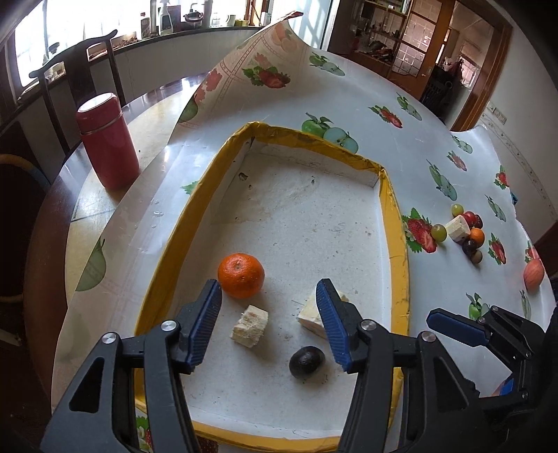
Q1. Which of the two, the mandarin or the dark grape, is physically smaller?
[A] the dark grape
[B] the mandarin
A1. A

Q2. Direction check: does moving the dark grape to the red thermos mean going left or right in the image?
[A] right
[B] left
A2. B

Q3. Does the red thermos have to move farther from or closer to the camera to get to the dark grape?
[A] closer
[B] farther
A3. A

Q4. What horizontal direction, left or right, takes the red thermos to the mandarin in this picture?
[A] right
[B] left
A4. A

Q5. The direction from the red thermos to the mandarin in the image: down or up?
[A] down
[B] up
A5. A

